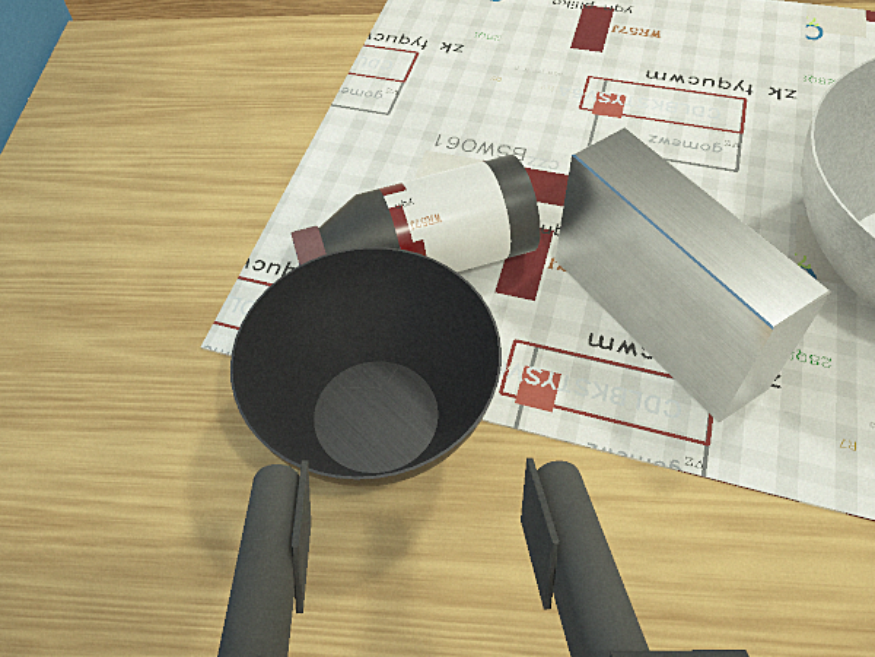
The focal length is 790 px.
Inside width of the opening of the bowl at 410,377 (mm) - 105 mm
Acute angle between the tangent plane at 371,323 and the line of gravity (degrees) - 30°
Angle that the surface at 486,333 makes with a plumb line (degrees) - 15°
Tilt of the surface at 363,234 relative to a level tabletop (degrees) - 37°
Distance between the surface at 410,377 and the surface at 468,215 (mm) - 79 mm
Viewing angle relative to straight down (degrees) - 34°
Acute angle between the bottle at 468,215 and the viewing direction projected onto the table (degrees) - 74°
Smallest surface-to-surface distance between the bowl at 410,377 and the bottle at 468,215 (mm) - 13 mm
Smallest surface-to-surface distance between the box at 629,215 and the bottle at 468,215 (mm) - 11 mm
